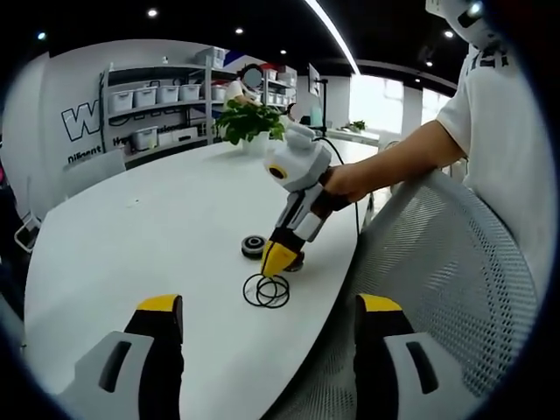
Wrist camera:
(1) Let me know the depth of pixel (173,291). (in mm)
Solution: 218
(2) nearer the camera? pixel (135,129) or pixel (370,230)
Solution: pixel (370,230)
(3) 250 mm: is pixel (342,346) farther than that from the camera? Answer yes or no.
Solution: No.
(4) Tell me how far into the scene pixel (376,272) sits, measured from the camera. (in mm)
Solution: 227
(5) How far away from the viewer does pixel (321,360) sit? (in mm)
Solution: 158
